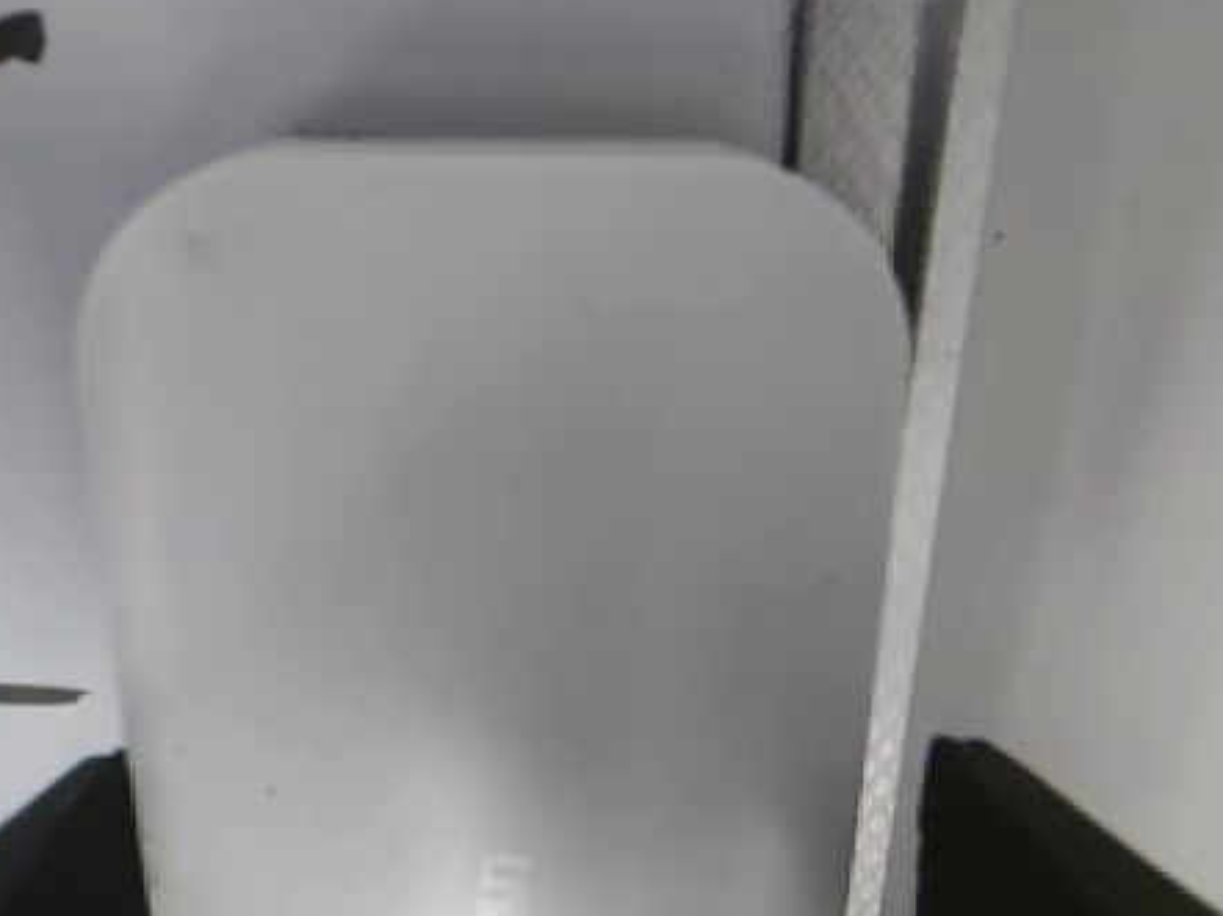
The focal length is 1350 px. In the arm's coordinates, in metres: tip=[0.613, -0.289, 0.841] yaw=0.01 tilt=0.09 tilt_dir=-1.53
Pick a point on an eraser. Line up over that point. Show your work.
Eraser: pixel (488, 637)
Spot straight below the gripper: (535, 841)
Gap right in the image ≈ -0.004 m
Gap up in the image ≈ 0.023 m
Image right, in the arm's axes = (cos(yaw), sin(yaw)) = (cos(0.01), sin(0.01)) = (1.000, 0.010)
Image up, in the arm's axes = (-sin(yaw), cos(yaw)) = (-0.010, 1.000)
Move = gap right × image right + gap up × image up = -0.004 × (1.000, 0.010) + 0.023 × (-0.010, 1.000) = (-0.004, 0.023) m
New position = tip + move = (0.613, -0.289) + (-0.004, 0.023) = (0.609, -0.266) m
Length of the move = √((-0.004)² + 0.023²) = 0.023 m
Lined up already (within 0.02 m)? 0.023 ≥ 0.02, so no
